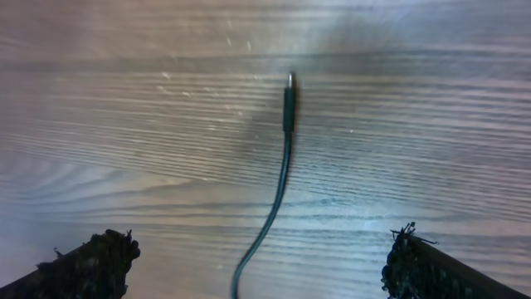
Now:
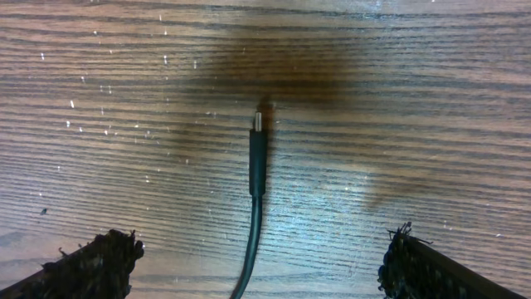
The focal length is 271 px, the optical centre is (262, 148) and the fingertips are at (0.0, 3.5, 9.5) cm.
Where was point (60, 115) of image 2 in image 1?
[156, 83]
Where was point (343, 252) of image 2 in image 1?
[351, 182]
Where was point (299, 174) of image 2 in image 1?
[318, 120]
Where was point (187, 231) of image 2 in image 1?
[237, 167]
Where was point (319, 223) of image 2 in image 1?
[331, 158]
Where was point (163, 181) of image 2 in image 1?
[222, 129]
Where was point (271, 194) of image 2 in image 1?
[298, 136]
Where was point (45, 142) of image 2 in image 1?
[144, 102]
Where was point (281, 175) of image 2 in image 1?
[305, 122]
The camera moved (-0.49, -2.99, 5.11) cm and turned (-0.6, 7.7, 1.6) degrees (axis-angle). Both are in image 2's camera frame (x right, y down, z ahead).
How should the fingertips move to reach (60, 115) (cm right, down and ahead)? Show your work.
Same point in image 1: (156, 83)
Lens distortion: small
Without the rotation = (156, 83) rotated by (0.6, -7.7, -1.6) degrees = (109, 79)
Parallax in x = 109 - 60 = 49 px
Pixels from centre = 109 - 262 = -153 px
Depth = (focal length × move right - pixels from centre × move ahead) / parallax = (271 × (-0.49) - (-153) × 5.11) / 49 = (-132.79 - (-781.83)) / 49 = 649.04 / 49 = 13.2 cm
Right of the camera ≈ -10.0 cm
Down from the camera ≈ -1.6 cm
From the fingertips = (right, down, depth) - fingertips = (-10.0, -1.6, 13.2) - (0.0, 3.5, 9.5) = (-10.0, -5.1, 3.7) cm
Would closing now pinch that exact spot? no
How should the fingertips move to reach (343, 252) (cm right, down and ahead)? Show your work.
Same point in image 1: (351, 182)
Lens distortion: small
Without the rotation = (351, 182) rotated by (0.6, -7.7, -1.6) degrees = (313, 176)
Parallax in y = 176 - 252 = -76 px
Pixels from centre = 176 - 148 = 28 px
Depth = (focal length × move down - pixels from centre × move ahead) / parallax = (271 × (-2.99) - 28 × 5.11) / (-76) = (-810.29 - 143.08) / (-76) = -953.37 / (-76) = 12.5 cm
Right of the camera = (x - centre x) × depth / focal length = (343 - 262) × 12.5 / 271 = 3.7 cm
Down from the camera = (y - centre y) × depth / focal length = (252 - 148) × 12.5 / 271 = 4.8 cm
From the fingertips = (right, down, depth) - fingertips = (3.7, 4.8, 12.5) - (0.0, 3.5, 9.5) = (3.7, 1.3, 3.0) cm
Would closing now pinch that exact spot? no
